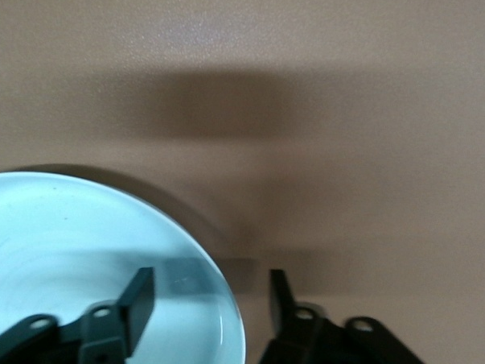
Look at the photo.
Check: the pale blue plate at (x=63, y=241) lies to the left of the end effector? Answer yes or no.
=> yes
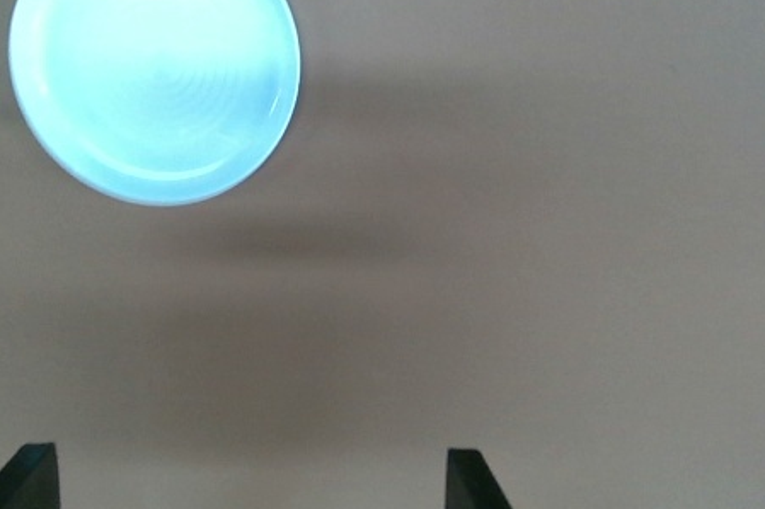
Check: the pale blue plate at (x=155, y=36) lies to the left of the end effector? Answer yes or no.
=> yes
